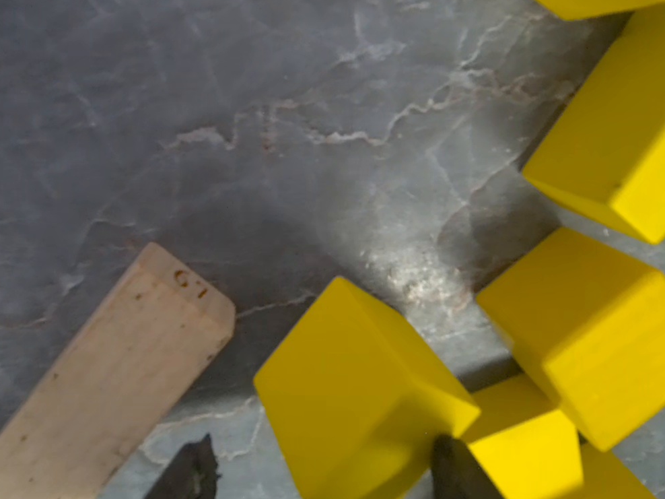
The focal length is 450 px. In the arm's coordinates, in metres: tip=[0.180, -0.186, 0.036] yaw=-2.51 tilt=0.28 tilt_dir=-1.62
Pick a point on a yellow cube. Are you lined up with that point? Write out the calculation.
Yellow cube: at (359, 400)
Spot straight below the gripper: (311, 468)
Error right in the image ≈ 0.008 m
Error up in the image ≈ 0.019 m
Image right, in the arm's axes = (cos(yaw), sin(yaw)) = (cos(-2.51), sin(-2.51)) = (-0.807, -0.590)
Image up, in the arm's axes = (-sin(yaw), cos(yaw)) = (0.590, -0.807)
Move = error right × image right + error up × image up = 0.008 × (-0.807, -0.590) + 0.019 × (0.590, -0.807) = (0.005, -0.020) m
New position = tip + move = (0.180, -0.186) + (0.005, -0.020) = (0.185, -0.206) m
Length of the move = √(0.005² + (-0.020)²) = 0.021 m
Lined up (within 0.02 m)? 0.021 ≥ 0.02, so no
